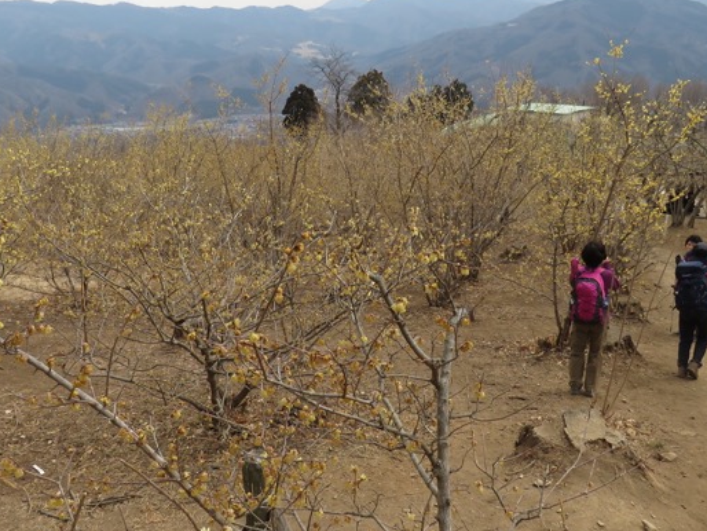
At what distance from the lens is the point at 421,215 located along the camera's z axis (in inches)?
418

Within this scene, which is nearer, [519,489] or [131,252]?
[519,489]

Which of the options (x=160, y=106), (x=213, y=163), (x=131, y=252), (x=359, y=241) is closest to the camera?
(x=359, y=241)

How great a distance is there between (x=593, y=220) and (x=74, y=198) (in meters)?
10.7

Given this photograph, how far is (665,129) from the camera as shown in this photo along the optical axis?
8382 mm

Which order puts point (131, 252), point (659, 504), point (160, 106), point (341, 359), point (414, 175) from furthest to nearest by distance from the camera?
point (160, 106) > point (414, 175) > point (131, 252) > point (659, 504) > point (341, 359)

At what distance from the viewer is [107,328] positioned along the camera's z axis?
10.5m

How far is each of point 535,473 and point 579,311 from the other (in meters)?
1.95

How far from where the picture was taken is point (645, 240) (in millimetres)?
8679

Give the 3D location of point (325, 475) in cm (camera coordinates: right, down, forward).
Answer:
(-28, 210, 574)

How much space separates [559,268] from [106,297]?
7270 mm

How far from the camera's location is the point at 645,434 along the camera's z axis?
6.32m

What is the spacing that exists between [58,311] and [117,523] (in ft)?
22.6

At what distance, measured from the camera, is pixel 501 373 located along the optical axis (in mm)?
8204

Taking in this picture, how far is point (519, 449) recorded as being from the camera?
233 inches

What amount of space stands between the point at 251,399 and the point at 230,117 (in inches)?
357

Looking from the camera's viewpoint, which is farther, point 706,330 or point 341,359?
point 706,330

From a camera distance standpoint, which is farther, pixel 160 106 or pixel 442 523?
pixel 160 106

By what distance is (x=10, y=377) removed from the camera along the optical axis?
28.2 ft

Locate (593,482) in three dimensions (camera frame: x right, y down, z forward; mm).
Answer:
(2306, 2077, 5427)

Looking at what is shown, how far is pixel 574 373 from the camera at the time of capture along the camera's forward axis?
718 cm

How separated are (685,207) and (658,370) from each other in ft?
49.4

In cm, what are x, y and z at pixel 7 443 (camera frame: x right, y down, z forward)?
(-407, 209, 682)
